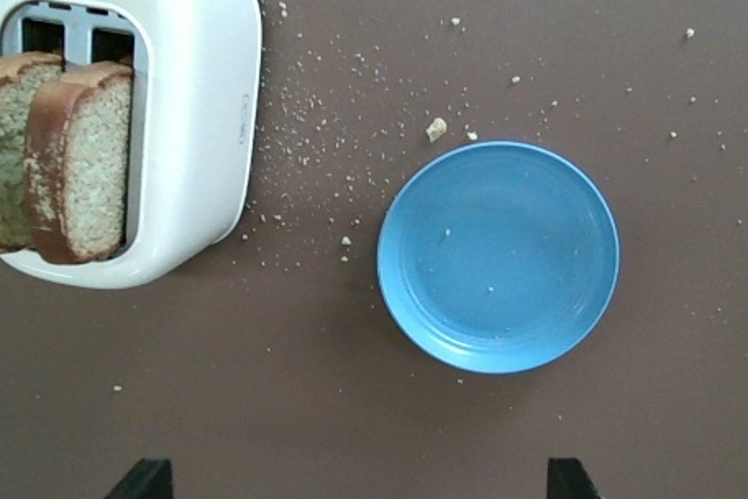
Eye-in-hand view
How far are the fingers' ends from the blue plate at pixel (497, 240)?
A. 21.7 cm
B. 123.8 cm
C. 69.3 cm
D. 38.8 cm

D

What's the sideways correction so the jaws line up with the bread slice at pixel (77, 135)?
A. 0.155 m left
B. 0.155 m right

A

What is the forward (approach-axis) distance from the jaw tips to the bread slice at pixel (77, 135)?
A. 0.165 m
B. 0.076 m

A

